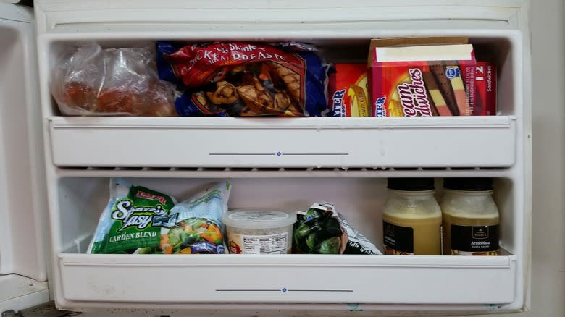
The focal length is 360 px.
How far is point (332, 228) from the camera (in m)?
0.78
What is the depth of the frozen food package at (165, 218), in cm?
79.4
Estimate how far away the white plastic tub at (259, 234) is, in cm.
76.0
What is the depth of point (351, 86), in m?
0.79
